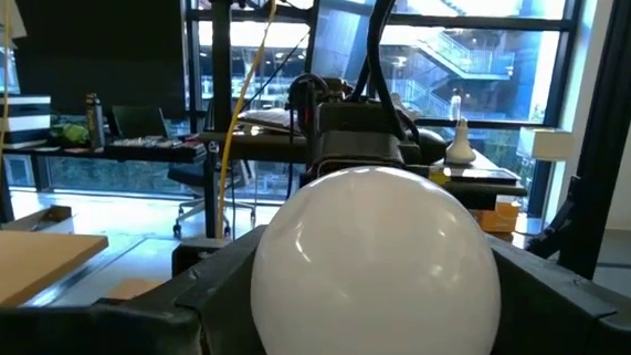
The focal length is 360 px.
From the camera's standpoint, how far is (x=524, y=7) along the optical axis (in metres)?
2.824

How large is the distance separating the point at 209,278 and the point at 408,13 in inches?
128.22

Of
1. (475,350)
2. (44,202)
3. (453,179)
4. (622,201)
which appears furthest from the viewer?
(44,202)

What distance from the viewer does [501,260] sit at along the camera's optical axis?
80mm

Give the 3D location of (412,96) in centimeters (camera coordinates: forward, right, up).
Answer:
(312.6, 85.6, 70.9)

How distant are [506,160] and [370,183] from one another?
3.560 m

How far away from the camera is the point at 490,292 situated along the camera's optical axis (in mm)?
76

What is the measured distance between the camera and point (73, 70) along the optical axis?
3.240 metres

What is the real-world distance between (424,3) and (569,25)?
3.782ft

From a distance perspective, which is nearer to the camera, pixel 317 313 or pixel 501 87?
pixel 317 313

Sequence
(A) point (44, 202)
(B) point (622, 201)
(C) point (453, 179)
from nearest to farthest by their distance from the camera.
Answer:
(C) point (453, 179) → (B) point (622, 201) → (A) point (44, 202)

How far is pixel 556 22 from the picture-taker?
2799 millimetres

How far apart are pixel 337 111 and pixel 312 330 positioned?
188mm

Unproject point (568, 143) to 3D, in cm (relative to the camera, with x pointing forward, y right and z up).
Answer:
(272.8, 198.1, 26.8)

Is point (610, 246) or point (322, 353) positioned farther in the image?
point (610, 246)

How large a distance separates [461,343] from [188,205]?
331.9 centimetres

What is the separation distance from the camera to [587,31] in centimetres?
253.2

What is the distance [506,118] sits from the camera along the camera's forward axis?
122.87 inches

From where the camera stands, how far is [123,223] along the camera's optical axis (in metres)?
3.015

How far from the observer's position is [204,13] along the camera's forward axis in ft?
10.552

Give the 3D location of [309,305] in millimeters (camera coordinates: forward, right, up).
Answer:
(75, -1, -27)

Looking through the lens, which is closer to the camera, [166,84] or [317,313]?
[317,313]

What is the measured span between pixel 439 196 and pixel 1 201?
112.28 inches
